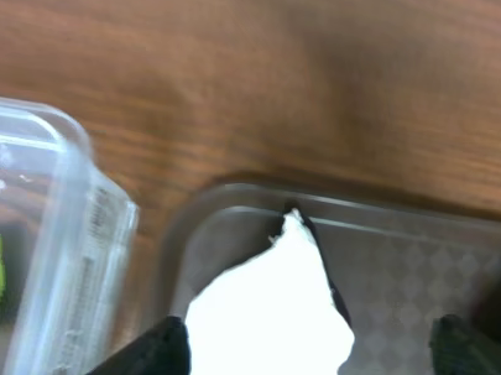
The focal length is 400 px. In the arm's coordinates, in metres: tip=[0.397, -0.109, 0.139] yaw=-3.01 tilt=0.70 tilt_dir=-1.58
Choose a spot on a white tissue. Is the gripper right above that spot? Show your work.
White tissue: pixel (270, 331)
Going straight down, the gripper lands at: (279, 312)
Offset right in the picture ≈ -0.005 m
Offset up in the picture ≈ -0.008 m
Picture right, in the arm's axes = (cos(yaw), sin(yaw)) = (cos(-3.01), sin(-3.01)) = (-0.991, -0.131)
Picture up, in the arm's axes = (-sin(yaw), cos(yaw)) = (0.131, -0.991)
Move = offset right · picture right + offset up · picture up = -0.005 · (-0.991, -0.131) + (-0.008) · (0.131, -0.991) = (0.004, 0.009) m
New position = tip + move = (0.397, -0.109) + (0.004, 0.009) = (0.401, -0.100) m
Length of the move = √(0.004² + 0.009²) = 0.010 m
Lined up (within 0.02 m)? 0.010 < 0.02, so yes
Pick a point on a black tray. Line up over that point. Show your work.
Black tray: pixel (423, 264)
Going straight down, the gripper lands at: (279, 312)
Offset right in the picture ≈ 0.089 m
Offset up in the picture ≈ 0.028 m
Picture right, in the arm's axes = (cos(yaw), sin(yaw)) = (cos(-3.01), sin(-3.01)) = (-0.991, -0.131)
Picture up, in the arm's axes = (-sin(yaw), cos(yaw)) = (0.131, -0.991)
Move = offset right · picture right + offset up · picture up = 0.089 · (-0.991, -0.131) + 0.028 · (0.131, -0.991) = (-0.085, -0.039) m
New position = tip + move = (0.397, -0.109) + (-0.085, -0.039) = (0.312, -0.148) m
Length of the move = √((-0.085)² + (-0.039)²) = 0.094 m
Lined up already (within 0.02 m)? 0.094 ≥ 0.02, so no
